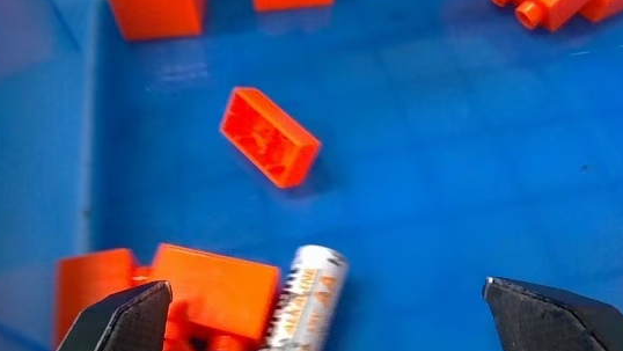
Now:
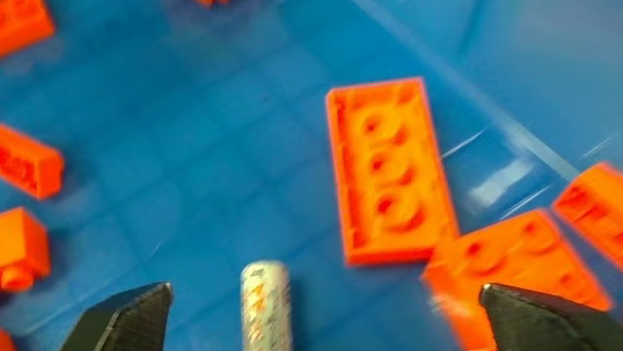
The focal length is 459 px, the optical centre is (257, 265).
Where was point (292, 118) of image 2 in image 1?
[621, 204]
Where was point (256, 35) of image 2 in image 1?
[585, 81]
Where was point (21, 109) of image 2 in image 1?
[273, 74]
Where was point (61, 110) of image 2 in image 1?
[321, 91]
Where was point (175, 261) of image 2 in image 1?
[427, 330]
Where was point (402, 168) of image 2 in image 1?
out of view
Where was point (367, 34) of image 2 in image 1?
out of view
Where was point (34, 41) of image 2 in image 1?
[304, 4]
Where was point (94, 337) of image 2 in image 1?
on the gripper
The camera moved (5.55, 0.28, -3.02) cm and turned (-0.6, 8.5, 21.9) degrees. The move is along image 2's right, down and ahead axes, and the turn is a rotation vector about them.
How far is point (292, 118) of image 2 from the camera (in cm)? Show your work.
Match in image 1: (621, 204)
Lens distortion: small
Corrected for the turn = (621, 204) rotated by (0.6, -8.5, -21.9) degrees = (480, 97)
Disparity in x = 480 - 292 = 188 px
Pixels from centre = 480 - 257 = 223 px
Depth = (focal length × move right - pixels from centre × move ahead) / disparity = (459 × 5.55 - 223 × (-3.02)) / 188 = (2547.45 - (-673.46)) / 188 = 3220.91 / 188 = 17.1 cm
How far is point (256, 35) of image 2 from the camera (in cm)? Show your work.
Match in image 1: (585, 81)
Lens distortion: small
Corrected for the turn = (585, 81) rotated by (0.6, -8.5, -21.9) degrees = (411, 0)
Disparity in x = 411 - 256 = 155 px
Pixels from centre = 411 - 257 = 154 px
Depth = (focal length × move right - pixels from centre × move ahead) / disparity = (459 × 5.55 - 154 × (-3.02)) / 155 = (2547.45 - (-465.08)) / 155 = 3012.53 / 155 = 19.4 cm
